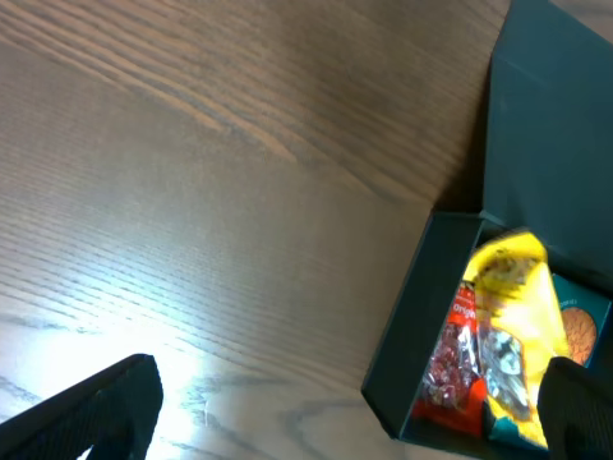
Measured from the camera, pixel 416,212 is 38.0cm away.
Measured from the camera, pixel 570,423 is 7.7cm away.
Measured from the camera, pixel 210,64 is 33.9cm away.
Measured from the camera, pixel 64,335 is 33.6cm away.
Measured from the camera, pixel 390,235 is 37.7cm away.
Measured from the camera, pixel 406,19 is 36.5cm away.
